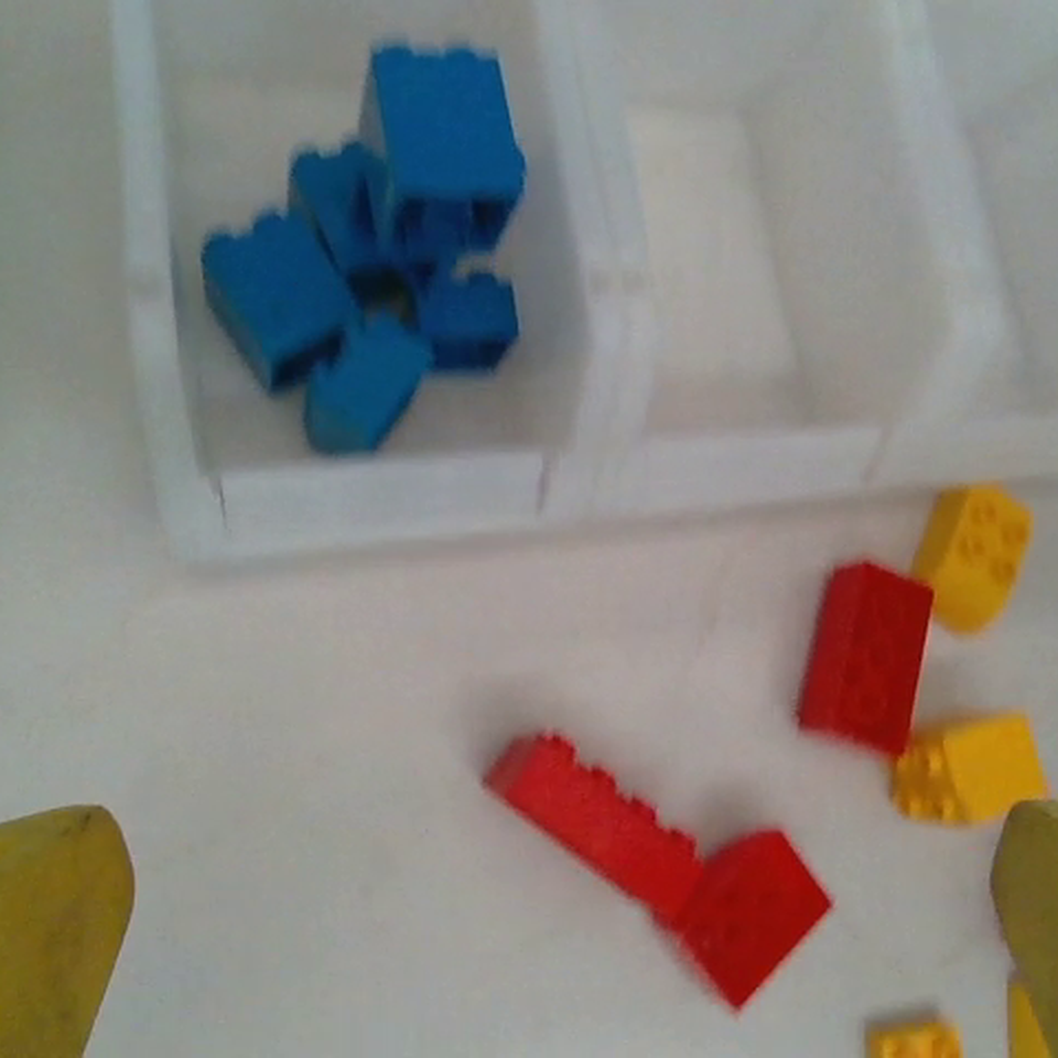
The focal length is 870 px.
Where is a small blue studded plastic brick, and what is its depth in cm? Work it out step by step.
Location: (276, 296)
Edges: (226, 327), (330, 261)
Span in the image = √((330 − 226)² + (327 − 261)²) = 123 px
Physical span ≈ 3.7 cm
Depth = focal length × physical span / span in the image = 870 × 3.7 / 123 = 26.2 cm
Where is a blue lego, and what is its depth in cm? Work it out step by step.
Location: (364, 386)
Edges: (325, 362), (400, 416)
Span in the image = √((400 − 325)² + (416 − 362)²) = 92 px
Physical span ≈ 2.5 cm
Depth = focal length × physical span / span in the image = 870 × 2.5 / 92 = 23.6 cm
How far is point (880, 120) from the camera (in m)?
0.294
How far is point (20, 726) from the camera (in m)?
0.237
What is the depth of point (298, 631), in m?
0.265
